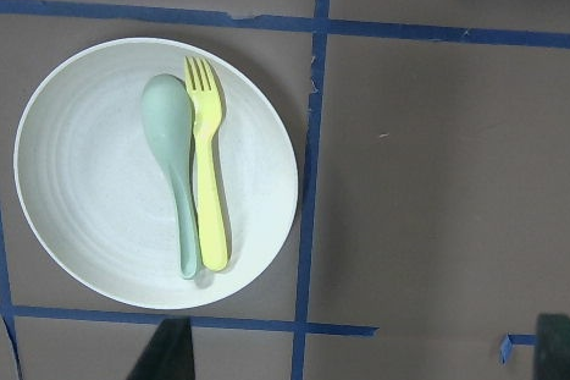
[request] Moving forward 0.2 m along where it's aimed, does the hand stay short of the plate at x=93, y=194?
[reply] yes
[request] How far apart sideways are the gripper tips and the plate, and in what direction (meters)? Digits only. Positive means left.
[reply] 0.188
